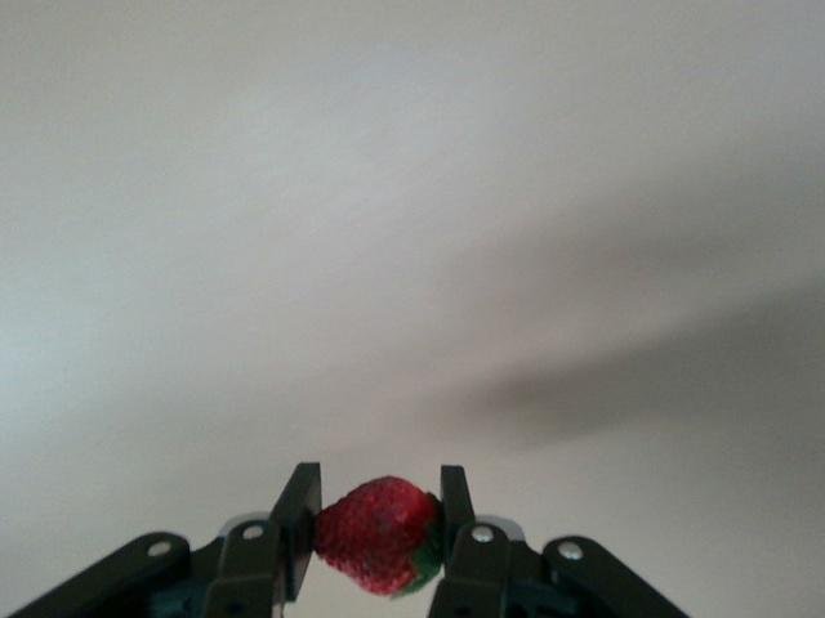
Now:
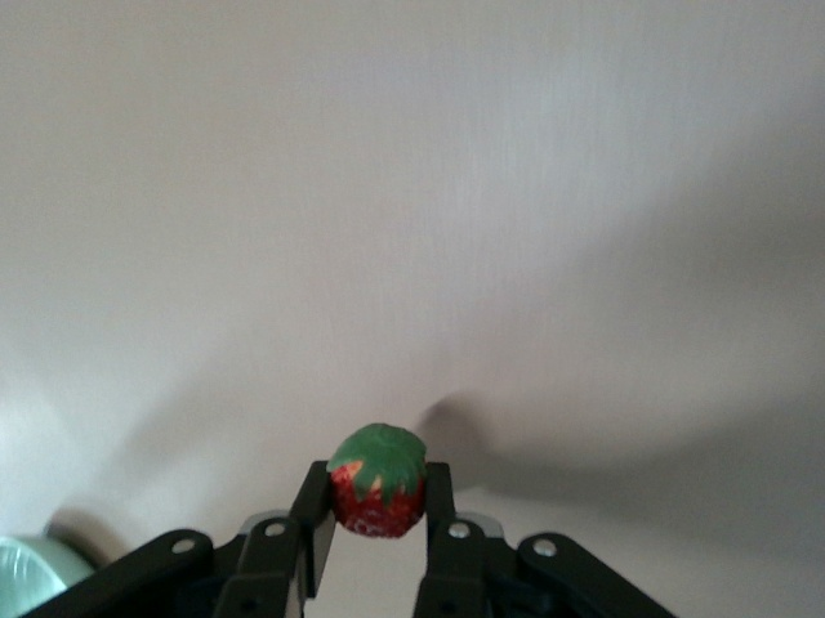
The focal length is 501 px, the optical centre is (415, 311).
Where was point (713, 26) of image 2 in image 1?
[300, 430]
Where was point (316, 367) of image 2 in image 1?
[92, 500]
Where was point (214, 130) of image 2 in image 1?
[40, 350]
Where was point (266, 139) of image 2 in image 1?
[79, 373]
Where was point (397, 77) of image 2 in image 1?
[165, 382]
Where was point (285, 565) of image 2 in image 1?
on the gripper
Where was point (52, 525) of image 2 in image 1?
out of view
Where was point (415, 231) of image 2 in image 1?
[164, 454]
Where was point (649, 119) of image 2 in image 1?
[274, 451]
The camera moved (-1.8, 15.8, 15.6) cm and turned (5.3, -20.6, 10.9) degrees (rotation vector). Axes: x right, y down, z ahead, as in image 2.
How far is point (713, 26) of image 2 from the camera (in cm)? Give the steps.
Match in image 1: (300, 430)
Lens distortion: small
With the camera's turn undone = (300, 430) rotated by (-5.3, 20.6, -10.9) degrees = (511, 482)
Disparity in y = 482 - 26 = 456 px
Pixels from centre = 482 - 311 = 171 px
Depth = (focal length × move down - pixels from centre × move ahead) / disparity = (501 × 15.8 - 171 × 15.6) / 456 = (7915.8 - 2667.6) / 456 = 5248.2 / 456 = 11.5 cm
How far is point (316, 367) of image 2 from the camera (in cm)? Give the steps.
Match in image 1: (92, 500)
Lens distortion: small
With the camera's turn undone = (92, 500) rotated by (-5.3, 20.6, -10.9) degrees = (338, 563)
Disparity in y = 563 - 367 = 196 px
Pixels from centre = 563 - 311 = 252 px
Depth = (focal length × move down - pixels from centre × move ahead) / disparity = (501 × 15.8 - 252 × 15.6) / 196 = (7915.8 - 3931.2) / 196 = 3984.6 / 196 = 20.3 cm
